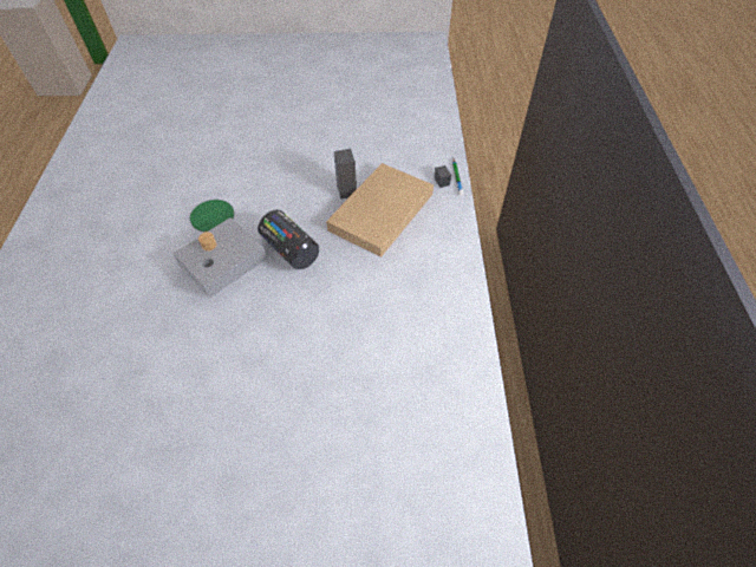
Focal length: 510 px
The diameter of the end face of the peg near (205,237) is 1.1 inches.
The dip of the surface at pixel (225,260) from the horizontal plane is 0 deg.
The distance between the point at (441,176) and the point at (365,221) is 8.2 inches.
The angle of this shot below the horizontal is 54 deg.
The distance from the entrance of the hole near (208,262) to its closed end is 0.6 inches.
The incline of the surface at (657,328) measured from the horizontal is 90 deg.
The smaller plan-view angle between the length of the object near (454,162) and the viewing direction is 3 deg.
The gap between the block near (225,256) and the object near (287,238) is 0.6 inches.
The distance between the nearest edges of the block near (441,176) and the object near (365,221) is 1.0 inches.
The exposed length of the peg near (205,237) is 0.9 inches.
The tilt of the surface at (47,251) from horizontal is 0 deg.
